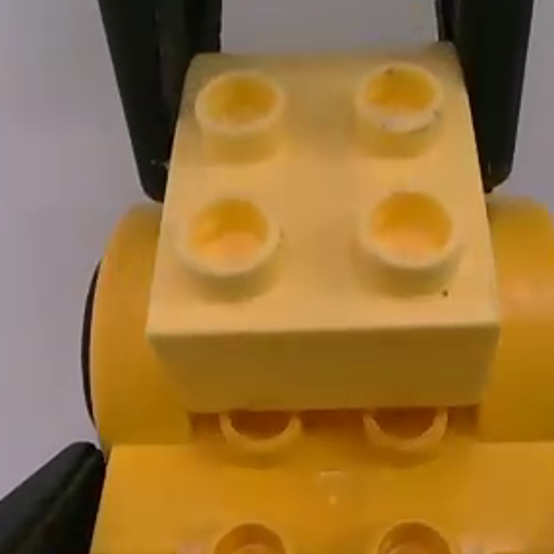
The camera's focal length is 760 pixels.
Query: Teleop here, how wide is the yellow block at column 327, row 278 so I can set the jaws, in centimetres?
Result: 3.2 cm.
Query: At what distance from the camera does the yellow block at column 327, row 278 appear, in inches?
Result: 2.8 in.
